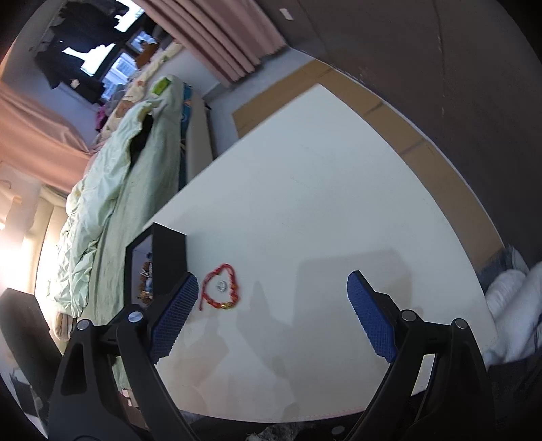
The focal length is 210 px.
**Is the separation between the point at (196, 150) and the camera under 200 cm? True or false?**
true

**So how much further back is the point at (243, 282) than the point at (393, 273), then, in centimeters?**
about 7.5 cm

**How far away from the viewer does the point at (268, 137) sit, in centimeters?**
about 27.6 cm

